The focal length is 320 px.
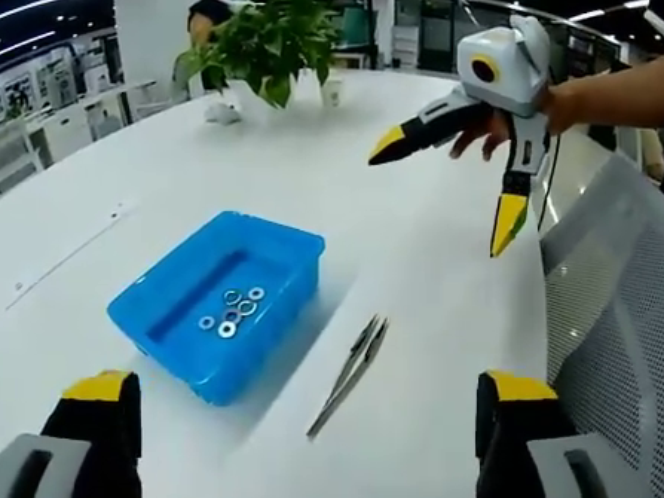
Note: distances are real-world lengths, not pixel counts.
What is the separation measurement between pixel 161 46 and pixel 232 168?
10.021 feet

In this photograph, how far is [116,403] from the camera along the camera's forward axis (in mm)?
71

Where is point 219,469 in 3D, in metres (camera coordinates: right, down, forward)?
(-0.072, 0.151, 0.164)

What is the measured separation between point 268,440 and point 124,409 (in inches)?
5.60

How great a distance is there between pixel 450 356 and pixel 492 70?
23.4cm

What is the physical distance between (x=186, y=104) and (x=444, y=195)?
104.2 cm

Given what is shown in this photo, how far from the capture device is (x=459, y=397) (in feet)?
0.685

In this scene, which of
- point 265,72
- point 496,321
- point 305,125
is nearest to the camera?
point 496,321

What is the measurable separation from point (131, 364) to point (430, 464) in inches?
9.90

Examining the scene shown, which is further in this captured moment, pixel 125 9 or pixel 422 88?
pixel 125 9

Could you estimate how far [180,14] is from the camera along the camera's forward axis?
2148 mm

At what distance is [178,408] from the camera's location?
0.648 feet

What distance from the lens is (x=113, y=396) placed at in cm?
7.3

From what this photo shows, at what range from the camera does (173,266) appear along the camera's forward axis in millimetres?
261

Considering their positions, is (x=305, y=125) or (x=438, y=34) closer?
(x=305, y=125)

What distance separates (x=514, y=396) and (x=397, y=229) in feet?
0.997

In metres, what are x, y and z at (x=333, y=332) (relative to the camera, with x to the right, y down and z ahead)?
(0.002, 0.071, 0.262)

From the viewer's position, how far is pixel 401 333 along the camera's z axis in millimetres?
260

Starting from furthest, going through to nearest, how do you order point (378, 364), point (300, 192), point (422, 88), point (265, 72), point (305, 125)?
1. point (422, 88)
2. point (305, 125)
3. point (265, 72)
4. point (300, 192)
5. point (378, 364)

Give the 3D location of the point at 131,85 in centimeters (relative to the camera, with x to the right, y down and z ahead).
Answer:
(-194.7, -160.5, 230.9)

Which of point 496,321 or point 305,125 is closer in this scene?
point 496,321

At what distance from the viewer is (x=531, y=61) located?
0.183 metres

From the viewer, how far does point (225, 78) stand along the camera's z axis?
64.0cm
